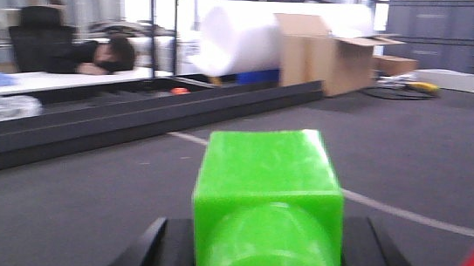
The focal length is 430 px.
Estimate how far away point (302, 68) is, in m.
1.792
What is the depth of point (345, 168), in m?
1.022
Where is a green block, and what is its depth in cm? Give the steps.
Pixel: (268, 178)
Opposite edges: (195, 242), (341, 239)
Apparent size = √((341 − 195)² + (242 − 239)²) = 146 px
Physical size ≈ 3.3 cm
Distance from the camera = focal length × physical size ÷ apparent size = 430 × 3.3 ÷ 146 = 9.7 cm
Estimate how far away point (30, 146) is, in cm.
98.2
